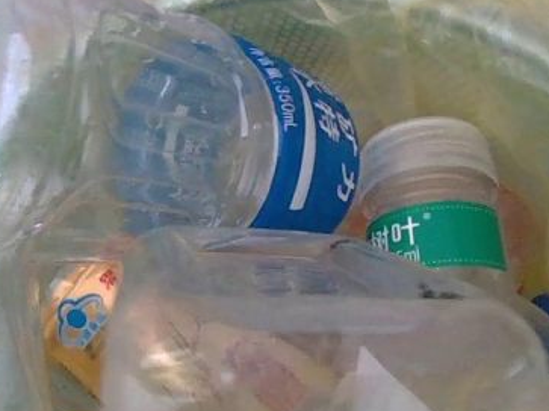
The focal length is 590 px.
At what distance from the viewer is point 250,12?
6.87 inches

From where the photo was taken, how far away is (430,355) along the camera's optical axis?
0.081 m

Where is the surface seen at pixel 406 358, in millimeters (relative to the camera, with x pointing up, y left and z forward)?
(-21, -18, 81)

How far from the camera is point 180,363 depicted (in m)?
0.078

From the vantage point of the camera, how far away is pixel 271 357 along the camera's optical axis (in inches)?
3.13

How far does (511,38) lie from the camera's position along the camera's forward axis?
0.102 meters

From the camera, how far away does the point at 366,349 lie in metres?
0.081

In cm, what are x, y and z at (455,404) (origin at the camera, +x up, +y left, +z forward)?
(-2.6, -2.4, 7.7)

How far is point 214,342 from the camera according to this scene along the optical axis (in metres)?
0.080

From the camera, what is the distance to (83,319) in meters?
0.171

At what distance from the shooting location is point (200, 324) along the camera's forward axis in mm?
81
